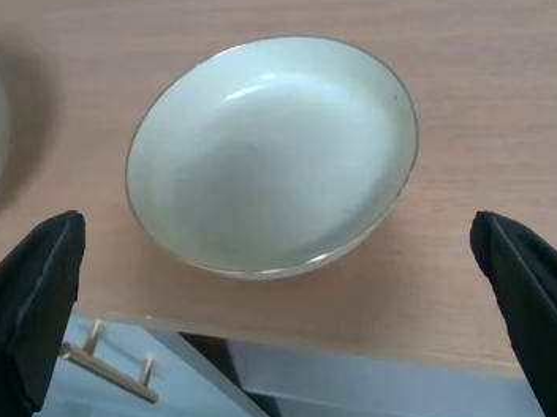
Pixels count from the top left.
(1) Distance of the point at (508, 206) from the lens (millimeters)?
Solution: 262 mm
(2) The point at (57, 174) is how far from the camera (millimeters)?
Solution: 343 mm
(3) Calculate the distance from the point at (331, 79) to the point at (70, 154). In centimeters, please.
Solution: 18.3 cm
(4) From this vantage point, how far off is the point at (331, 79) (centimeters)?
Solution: 30.8 cm
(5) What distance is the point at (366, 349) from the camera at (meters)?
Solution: 0.231 m
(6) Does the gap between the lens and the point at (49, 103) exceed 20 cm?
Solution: Yep
